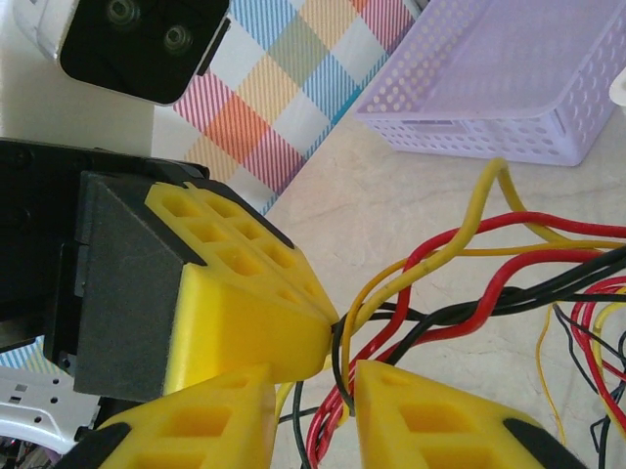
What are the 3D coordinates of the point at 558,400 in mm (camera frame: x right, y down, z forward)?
(165, 108, 251)

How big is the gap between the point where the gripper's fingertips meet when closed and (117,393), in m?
0.049

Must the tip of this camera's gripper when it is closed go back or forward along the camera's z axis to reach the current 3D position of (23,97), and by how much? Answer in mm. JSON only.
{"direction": "forward", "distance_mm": 17}

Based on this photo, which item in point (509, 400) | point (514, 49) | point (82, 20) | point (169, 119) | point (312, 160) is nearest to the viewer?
point (82, 20)

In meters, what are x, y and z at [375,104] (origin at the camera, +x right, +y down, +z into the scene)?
(0.085, -0.168, 0.489)

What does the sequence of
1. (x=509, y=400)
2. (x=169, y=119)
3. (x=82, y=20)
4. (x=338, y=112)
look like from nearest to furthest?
(x=82, y=20), (x=509, y=400), (x=169, y=119), (x=338, y=112)

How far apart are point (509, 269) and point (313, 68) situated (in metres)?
0.679

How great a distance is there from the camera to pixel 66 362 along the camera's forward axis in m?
0.112

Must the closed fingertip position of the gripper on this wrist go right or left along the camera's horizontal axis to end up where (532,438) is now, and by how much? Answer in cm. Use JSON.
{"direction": "right", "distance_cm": 3.3}

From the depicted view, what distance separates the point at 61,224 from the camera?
106 mm

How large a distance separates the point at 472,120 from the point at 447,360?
20.6cm

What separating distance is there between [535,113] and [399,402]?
292mm

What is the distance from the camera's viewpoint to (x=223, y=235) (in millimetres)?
103

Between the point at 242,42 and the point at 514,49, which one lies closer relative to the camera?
the point at 514,49

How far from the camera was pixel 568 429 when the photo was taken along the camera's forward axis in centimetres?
24.0

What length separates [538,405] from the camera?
257 mm

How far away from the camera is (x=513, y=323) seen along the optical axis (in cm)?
29.6

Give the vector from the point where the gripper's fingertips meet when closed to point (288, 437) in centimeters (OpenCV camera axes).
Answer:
(-2.2, 16.9, 29.4)

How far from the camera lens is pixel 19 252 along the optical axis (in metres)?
0.100

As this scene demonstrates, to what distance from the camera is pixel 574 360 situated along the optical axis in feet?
0.840

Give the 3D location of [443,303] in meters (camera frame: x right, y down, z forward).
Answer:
(0.123, 0.061, 0.348)

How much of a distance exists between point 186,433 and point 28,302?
0.072 m

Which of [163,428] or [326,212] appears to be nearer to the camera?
[163,428]

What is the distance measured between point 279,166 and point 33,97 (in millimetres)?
620

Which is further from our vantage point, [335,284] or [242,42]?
[242,42]

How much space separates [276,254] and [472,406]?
0.067 m

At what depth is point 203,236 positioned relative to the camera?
10.2cm
